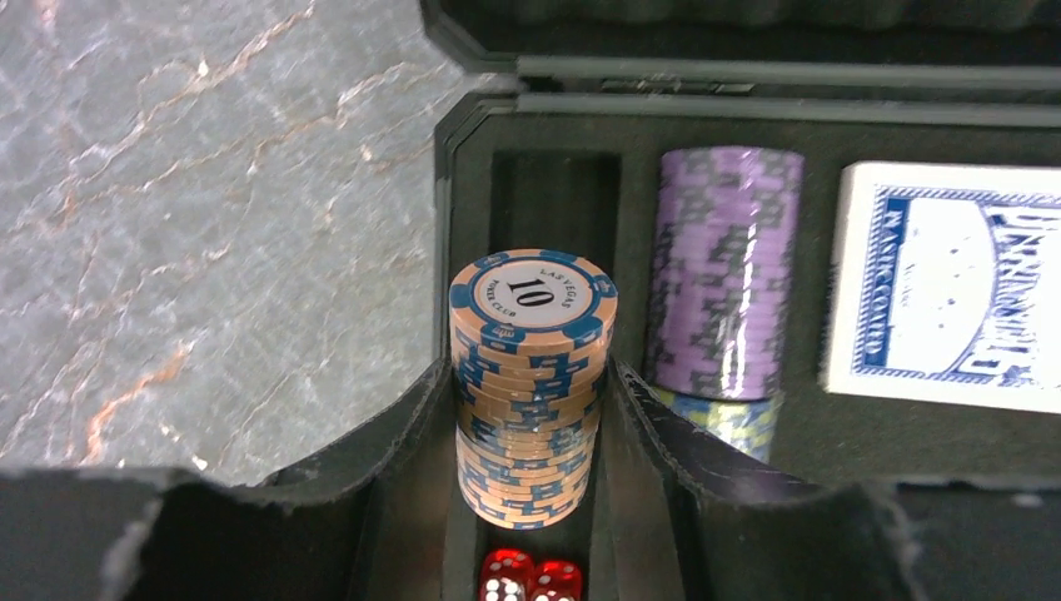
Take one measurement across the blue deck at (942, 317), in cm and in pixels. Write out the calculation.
Actual span ≈ 6.5 cm
Edge pixels: (940, 403), (948, 167)
Apparent span = √((948 − 940)² + (403 − 167)²) = 236 px
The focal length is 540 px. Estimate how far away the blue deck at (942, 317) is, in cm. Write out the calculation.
Distance = focal length × actual span ÷ apparent span = 540 × 6.5 ÷ 236 = 14.9 cm
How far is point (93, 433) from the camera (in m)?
0.275
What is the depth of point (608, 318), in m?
0.113
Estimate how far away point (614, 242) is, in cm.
16.6
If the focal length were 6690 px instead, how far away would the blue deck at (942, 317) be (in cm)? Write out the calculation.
Distance = focal length × actual span ÷ apparent span = 6690 × 6.5 ÷ 236 = 184.3 cm
